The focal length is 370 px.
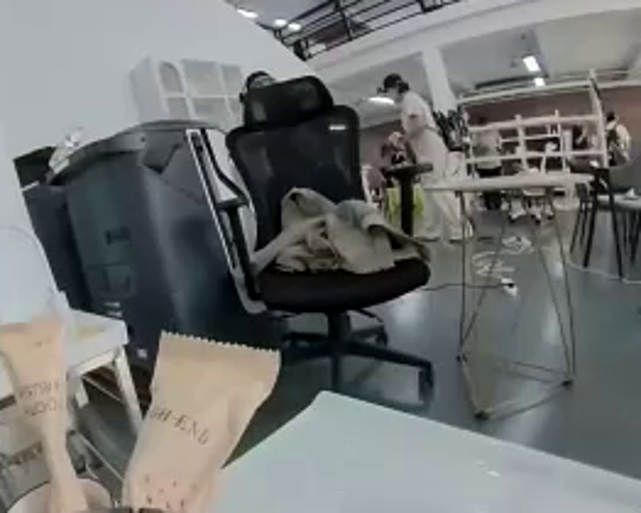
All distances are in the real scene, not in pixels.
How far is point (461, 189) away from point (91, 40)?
2547 millimetres

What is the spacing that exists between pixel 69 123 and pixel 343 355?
216.6 cm

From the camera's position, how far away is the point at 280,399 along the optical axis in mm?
1315

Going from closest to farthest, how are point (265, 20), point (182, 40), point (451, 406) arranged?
point (451, 406)
point (182, 40)
point (265, 20)

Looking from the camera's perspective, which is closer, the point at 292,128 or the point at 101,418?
the point at 101,418

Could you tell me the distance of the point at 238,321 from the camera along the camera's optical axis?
1431 mm

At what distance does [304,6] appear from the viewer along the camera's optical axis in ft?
21.576

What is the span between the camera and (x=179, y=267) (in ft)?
3.986

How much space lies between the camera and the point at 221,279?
137.0 centimetres

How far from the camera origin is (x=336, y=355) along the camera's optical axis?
1.355m

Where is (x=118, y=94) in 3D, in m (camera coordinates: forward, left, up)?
(2.361, 1.321, 1.246)

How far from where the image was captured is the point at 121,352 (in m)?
0.787

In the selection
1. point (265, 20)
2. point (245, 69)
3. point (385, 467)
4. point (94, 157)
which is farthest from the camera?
point (265, 20)

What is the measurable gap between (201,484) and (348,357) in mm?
1568

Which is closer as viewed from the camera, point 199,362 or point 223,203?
point 199,362

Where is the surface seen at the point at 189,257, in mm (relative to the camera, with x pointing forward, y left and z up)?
(1251, 443, 5)

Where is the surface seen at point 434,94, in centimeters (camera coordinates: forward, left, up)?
(552.8, -167.8, 223.8)

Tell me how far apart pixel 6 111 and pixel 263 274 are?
1.868m

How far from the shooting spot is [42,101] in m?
1.856

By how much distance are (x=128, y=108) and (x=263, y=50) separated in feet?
6.199

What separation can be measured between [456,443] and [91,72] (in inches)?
112.89

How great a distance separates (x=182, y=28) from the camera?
291.2 centimetres

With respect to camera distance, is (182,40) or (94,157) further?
(182,40)
